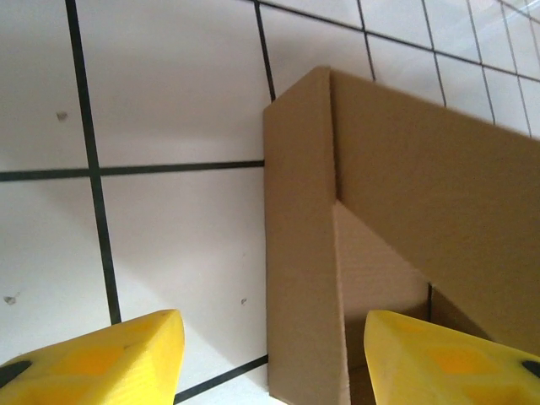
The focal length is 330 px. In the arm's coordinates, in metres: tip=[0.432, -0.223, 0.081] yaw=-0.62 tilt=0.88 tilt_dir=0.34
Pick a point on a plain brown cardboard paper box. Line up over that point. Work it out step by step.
Plain brown cardboard paper box: at (396, 193)
Spot straight below the gripper: (185, 309)
Offset right in the picture ≈ 0.052 m
Offset up in the picture ≈ 0.044 m
Picture right, in the arm's axes = (cos(yaw), sin(yaw)) = (cos(-0.62), sin(-0.62)) = (0.814, -0.581)
Picture up, in the arm's axes = (-sin(yaw), cos(yaw)) = (0.581, 0.814)
Move = offset right × picture right + offset up × picture up = 0.052 × (0.814, -0.581) + 0.044 × (0.581, 0.814) = (0.068, 0.006) m
New position = tip + move = (0.432, -0.223) + (0.068, 0.006) = (0.500, -0.217) m
Length of the move = √(0.068² + 0.006²) = 0.068 m
Lined up already (within 0.02 m)? 0.068 ≥ 0.02, so no
